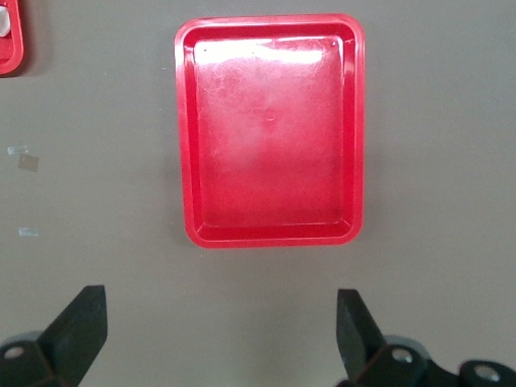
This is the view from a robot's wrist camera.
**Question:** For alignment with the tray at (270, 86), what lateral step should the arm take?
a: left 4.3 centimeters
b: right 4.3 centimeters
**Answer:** b

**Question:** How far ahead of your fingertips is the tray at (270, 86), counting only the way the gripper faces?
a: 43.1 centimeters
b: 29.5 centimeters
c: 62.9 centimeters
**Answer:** a

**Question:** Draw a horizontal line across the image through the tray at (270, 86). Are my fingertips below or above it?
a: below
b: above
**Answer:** a

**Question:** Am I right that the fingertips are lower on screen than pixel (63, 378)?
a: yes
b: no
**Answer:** b

